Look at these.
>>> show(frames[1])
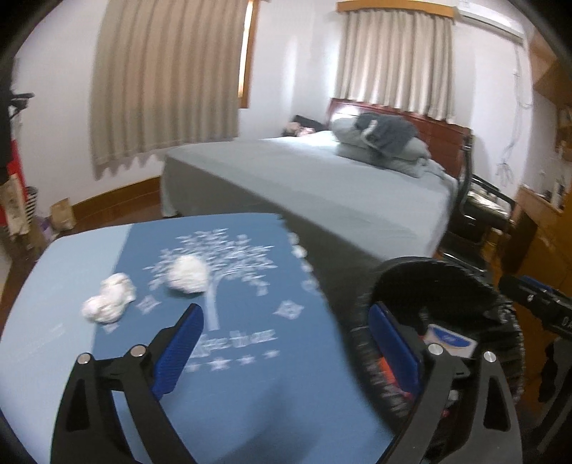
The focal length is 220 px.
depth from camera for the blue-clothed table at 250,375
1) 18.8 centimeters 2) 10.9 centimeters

1

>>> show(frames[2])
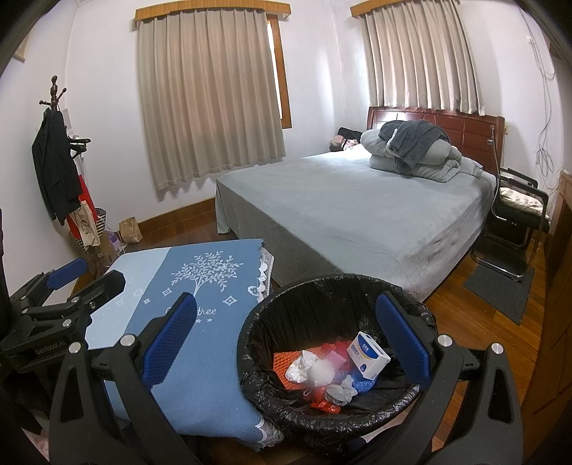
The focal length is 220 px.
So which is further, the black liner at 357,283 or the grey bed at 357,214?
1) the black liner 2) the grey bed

2

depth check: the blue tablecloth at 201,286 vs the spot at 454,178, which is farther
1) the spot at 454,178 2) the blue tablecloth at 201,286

1

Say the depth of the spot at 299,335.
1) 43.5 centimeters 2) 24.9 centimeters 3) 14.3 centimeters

1

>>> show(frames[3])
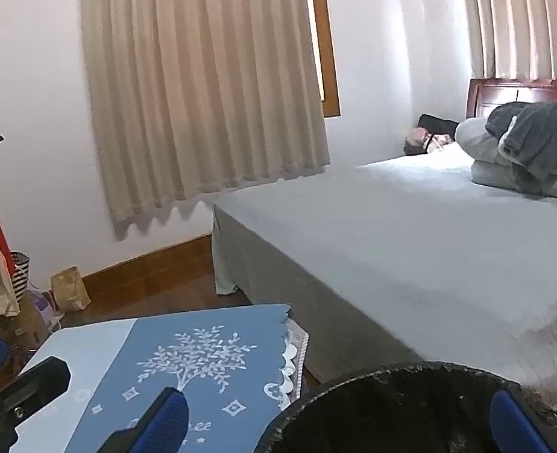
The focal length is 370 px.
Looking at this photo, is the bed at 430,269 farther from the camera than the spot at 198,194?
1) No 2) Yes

1

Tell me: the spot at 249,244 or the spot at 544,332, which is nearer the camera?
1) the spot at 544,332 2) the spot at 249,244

1

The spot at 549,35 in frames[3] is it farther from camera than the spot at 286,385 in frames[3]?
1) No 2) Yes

2

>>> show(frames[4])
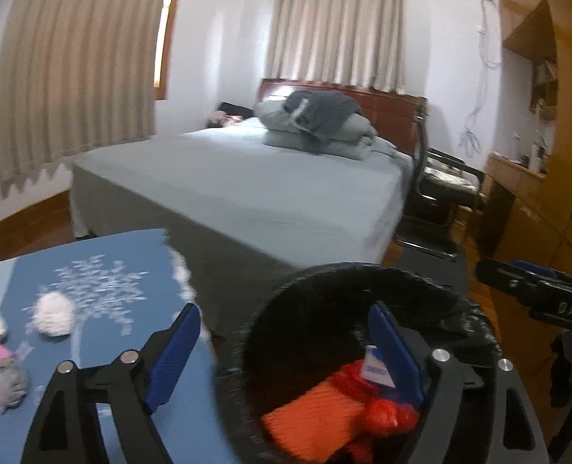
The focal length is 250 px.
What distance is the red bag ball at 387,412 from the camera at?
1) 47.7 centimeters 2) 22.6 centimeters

2

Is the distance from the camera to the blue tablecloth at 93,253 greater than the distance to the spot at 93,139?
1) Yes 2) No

2

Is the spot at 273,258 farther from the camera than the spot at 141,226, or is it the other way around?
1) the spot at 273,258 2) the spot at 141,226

2

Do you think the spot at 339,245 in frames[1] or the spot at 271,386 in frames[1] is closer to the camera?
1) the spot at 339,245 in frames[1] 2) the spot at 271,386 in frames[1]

2

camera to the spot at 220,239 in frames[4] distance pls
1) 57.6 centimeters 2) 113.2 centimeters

1

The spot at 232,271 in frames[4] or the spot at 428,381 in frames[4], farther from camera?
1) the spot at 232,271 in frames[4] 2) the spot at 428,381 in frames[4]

1

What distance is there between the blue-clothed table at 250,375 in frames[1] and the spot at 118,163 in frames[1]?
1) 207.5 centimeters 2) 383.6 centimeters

1

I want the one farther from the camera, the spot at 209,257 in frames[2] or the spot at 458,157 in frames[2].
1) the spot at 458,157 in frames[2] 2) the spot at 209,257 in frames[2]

1

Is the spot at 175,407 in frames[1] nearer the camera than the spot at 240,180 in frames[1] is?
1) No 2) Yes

2

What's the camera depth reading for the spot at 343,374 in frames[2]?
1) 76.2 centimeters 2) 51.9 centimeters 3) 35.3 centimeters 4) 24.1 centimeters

3

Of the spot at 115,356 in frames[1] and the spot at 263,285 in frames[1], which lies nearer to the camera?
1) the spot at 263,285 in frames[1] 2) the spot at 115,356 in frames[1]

2

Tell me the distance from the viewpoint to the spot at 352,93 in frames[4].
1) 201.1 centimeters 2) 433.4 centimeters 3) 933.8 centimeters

1

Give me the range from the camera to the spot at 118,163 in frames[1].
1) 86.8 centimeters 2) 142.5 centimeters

2

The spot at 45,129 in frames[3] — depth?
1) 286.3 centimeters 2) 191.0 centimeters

2

